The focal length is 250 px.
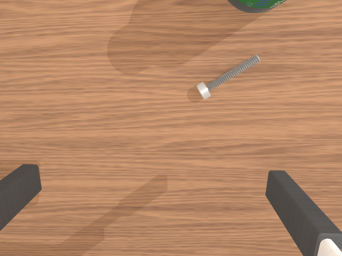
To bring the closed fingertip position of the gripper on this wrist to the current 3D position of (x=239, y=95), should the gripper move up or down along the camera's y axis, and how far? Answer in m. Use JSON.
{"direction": "up", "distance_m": 0.048}

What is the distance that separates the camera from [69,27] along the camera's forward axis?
0.173 metres

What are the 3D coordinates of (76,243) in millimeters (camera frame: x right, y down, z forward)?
(-83, 102, 217)

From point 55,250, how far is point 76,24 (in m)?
0.191

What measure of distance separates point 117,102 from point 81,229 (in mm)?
117

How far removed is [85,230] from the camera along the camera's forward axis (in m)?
0.213

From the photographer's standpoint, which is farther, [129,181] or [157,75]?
[129,181]

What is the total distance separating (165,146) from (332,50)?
0.442 feet

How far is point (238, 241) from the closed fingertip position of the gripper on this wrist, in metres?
0.135

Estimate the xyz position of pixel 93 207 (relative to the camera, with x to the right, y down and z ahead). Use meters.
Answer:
(-0.065, 0.067, 0.207)

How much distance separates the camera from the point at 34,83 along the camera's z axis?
184 mm

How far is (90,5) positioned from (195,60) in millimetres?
81

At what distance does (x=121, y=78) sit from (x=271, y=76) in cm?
10.7

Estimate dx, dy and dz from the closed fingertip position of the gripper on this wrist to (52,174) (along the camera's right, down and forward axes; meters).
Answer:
(-0.089, 0.015, 0.089)

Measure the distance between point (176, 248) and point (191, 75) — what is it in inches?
5.77

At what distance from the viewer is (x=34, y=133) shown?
19.4cm

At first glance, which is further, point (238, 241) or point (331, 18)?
point (238, 241)

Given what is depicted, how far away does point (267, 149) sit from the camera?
0.612 feet

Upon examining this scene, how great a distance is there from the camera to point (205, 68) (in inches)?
6.88

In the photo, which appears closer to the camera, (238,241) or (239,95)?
(239,95)

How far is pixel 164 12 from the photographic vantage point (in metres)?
0.167

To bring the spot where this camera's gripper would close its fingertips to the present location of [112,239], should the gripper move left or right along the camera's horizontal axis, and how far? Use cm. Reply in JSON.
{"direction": "left", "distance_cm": 4.2}

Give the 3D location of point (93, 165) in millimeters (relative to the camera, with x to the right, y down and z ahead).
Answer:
(-62, 30, 198)

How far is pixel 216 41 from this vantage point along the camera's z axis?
0.557ft

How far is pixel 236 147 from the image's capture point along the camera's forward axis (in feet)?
0.615
